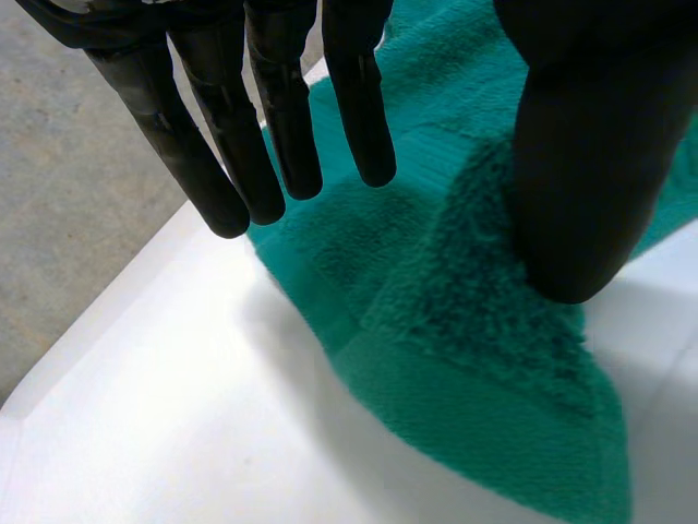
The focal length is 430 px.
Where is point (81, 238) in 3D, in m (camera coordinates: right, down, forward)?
(-0.313, -0.032, 0.495)

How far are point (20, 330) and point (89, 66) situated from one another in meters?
0.31

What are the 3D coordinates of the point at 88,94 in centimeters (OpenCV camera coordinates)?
(-29.0, -19.0, 47.0)

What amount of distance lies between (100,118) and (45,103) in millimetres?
52

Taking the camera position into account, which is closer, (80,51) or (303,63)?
(80,51)

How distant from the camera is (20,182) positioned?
456 mm

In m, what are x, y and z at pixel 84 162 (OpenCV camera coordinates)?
(-0.301, -0.118, 0.482)

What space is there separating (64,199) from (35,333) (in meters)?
0.16

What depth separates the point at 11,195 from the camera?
0.45 m

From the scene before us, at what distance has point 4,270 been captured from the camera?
46.6 centimetres

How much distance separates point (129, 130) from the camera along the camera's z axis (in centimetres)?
49.8

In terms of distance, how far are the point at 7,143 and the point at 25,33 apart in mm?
113

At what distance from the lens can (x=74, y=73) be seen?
18.13 inches

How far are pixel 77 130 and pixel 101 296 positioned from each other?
189 millimetres

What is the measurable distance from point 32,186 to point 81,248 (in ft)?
0.27

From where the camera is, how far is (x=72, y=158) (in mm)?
475

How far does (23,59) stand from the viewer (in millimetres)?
436

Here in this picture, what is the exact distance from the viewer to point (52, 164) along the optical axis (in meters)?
0.47

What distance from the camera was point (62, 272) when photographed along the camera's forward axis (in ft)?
1.62
